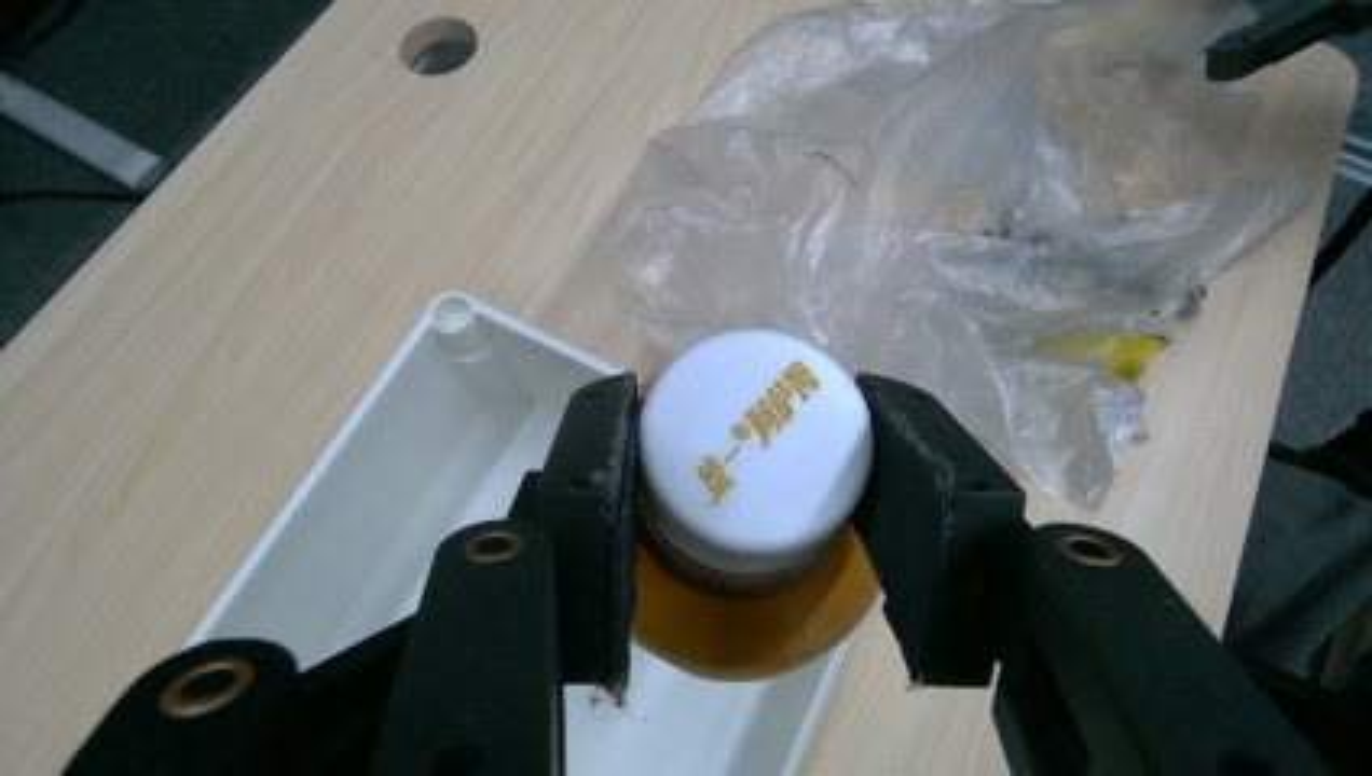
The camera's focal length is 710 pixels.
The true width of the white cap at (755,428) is 1.2 inches.
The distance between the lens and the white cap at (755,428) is 3.6 inches.
